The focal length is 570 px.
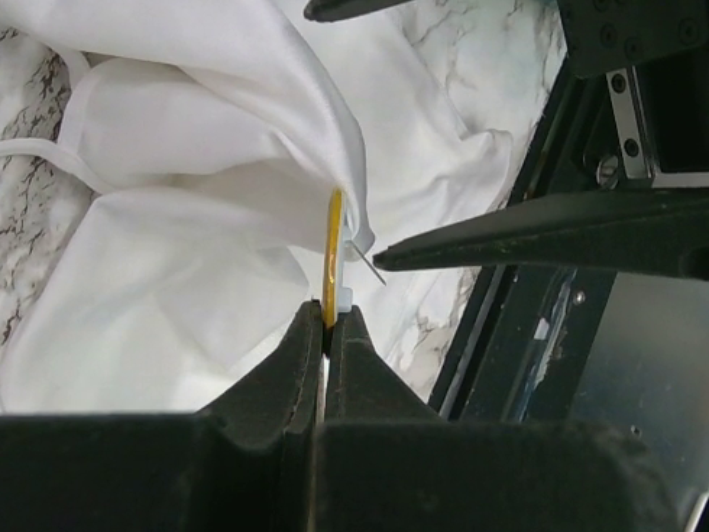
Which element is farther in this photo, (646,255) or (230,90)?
(230,90)

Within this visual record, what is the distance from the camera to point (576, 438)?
0.034 meters

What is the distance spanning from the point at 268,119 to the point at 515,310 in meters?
0.284

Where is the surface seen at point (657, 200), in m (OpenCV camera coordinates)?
(0.069, -0.015, 0.127)

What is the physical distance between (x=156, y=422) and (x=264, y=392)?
54 millimetres

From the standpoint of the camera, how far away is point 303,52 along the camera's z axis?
150mm

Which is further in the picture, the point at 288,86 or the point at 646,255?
the point at 288,86

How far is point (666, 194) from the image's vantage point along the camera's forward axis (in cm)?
12.9

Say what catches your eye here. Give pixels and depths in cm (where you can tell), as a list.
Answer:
- clothing (181, 179)
- brooch (334, 239): 13.3 cm

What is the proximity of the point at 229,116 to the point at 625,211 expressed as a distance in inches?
4.29

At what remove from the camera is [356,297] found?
1.000ft

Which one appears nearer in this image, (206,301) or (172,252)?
(172,252)

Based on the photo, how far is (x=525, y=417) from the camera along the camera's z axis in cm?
42.3

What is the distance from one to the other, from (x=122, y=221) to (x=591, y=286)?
36.1cm

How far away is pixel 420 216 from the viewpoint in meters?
0.322

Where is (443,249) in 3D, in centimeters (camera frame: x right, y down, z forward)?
(2.3, -0.4, 14.7)

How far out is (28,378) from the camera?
215 mm

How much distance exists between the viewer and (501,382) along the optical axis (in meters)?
0.398
